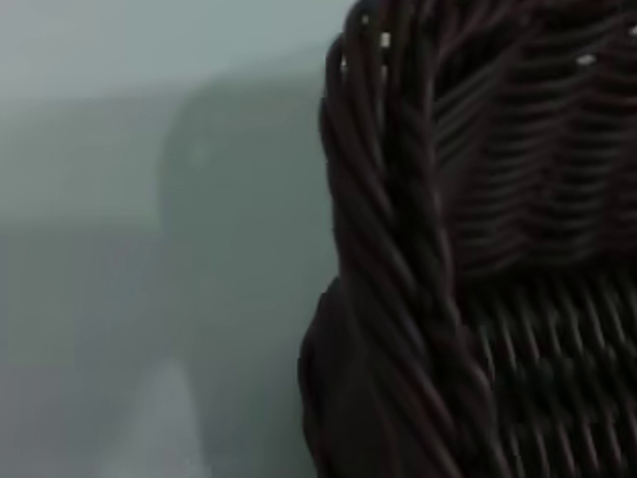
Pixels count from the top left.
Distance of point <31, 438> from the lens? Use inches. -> Depth: 12.6 inches.
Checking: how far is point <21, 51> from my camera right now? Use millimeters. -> 357 millimeters.
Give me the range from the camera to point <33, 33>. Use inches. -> The depth is 14.2 inches.
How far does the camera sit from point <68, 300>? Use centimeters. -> Its depth is about 33.5 centimeters.
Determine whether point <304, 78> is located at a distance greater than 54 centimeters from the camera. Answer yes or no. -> No.
